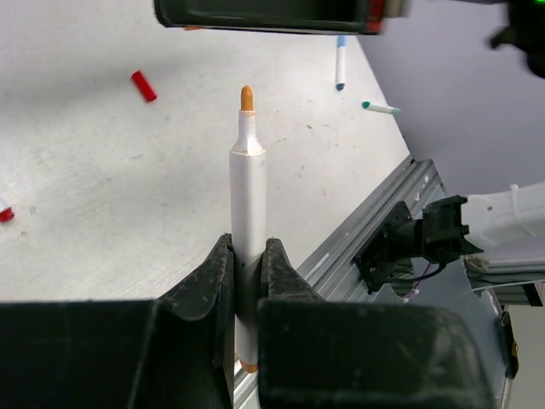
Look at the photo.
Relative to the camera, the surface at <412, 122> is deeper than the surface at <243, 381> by 15.2 inches.
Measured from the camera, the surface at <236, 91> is 17.1 inches away.
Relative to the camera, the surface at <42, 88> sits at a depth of 11.4 inches.
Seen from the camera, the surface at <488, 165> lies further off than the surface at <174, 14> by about 22.7 inches.
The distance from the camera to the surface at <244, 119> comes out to 4.2 inches.
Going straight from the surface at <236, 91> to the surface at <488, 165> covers 22.7 inches.
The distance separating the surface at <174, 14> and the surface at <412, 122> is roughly 28.6 inches.
